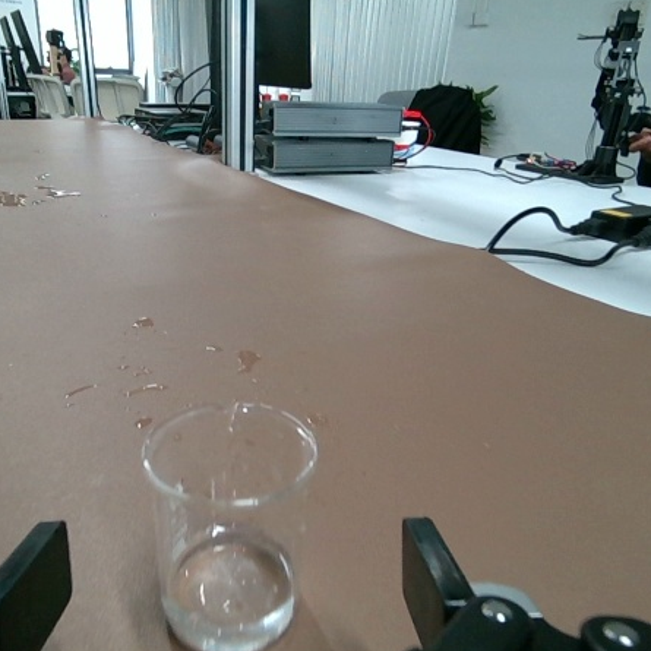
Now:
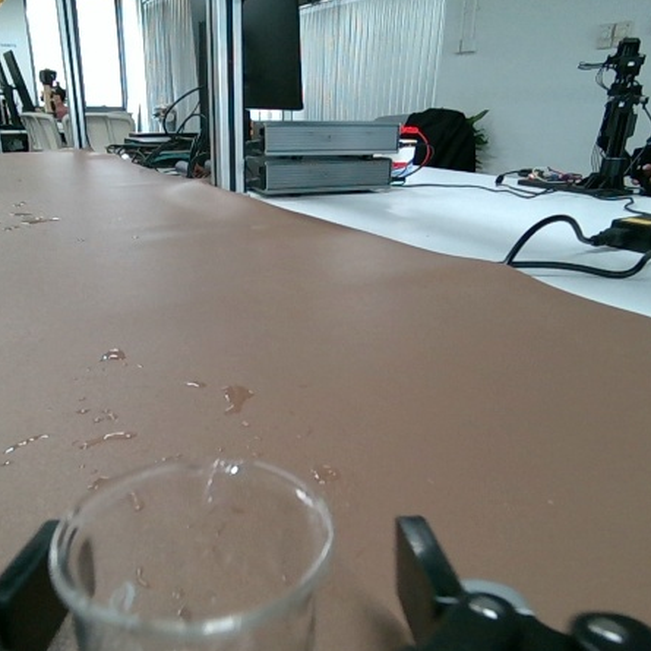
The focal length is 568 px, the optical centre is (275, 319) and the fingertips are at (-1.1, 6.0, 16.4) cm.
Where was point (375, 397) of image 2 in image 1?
[361, 363]
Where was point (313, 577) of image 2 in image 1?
[304, 477]
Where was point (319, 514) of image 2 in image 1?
[308, 441]
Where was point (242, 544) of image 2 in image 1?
[254, 460]
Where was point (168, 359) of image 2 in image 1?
[190, 327]
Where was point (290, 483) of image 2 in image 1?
[289, 420]
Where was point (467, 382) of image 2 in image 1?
[439, 354]
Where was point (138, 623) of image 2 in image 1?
[189, 497]
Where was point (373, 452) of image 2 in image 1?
[356, 405]
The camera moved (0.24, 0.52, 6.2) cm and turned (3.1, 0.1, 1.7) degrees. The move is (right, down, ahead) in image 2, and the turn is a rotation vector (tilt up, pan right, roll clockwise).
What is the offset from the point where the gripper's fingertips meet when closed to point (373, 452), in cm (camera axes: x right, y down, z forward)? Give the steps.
Same point in image 1: (356, 405)
Lens distortion: small
With the camera's turn undone = (356, 405) rotated by (-3.1, -0.1, -1.7) degrees = (359, 434)
Disparity in y = 434 - 452 = -18 px
Pixels from centre = 434 - 319 = 115 px
Depth = (focal length · move down - pixels from centre · move ahead) / disparity = (568 · 0.52 - 115 · 6.2) / (-18) = (295.36 - 713) / (-18) = -417.64 / (-18) = 23.2 cm
Right of the camera = (x - centre x) · depth / focal length = (373 - 275) · 23.2 / 568 = 4.0 cm
Down from the camera = (y - centre y) · depth / focal length = (452 - 319) · 23.2 / 568 = 5.4 cm
Offset = (right, down, depth) - fingertips = (4.0, 5.4, 23.2) - (-1.1, 6.0, 16.4) = (5.1, -0.6, 6.8) cm
Would closing now pinch that exact spot? no
